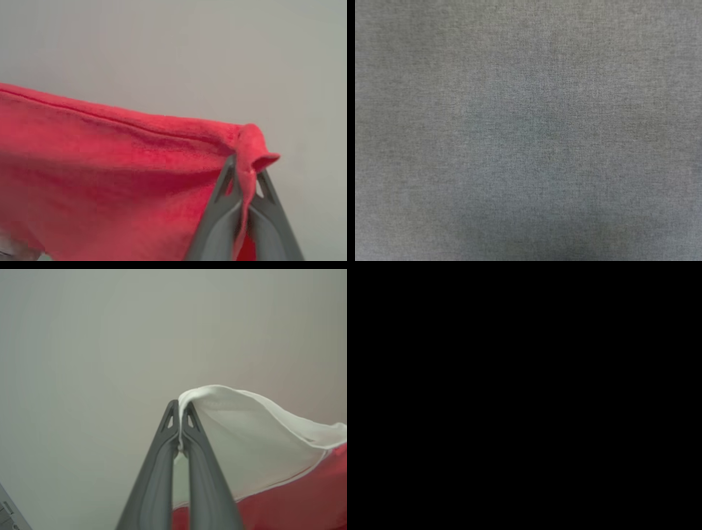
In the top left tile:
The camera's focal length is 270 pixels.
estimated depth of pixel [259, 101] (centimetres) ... 23
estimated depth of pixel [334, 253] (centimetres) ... 26
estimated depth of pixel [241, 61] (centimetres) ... 22
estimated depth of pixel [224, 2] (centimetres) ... 21
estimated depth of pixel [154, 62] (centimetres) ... 27
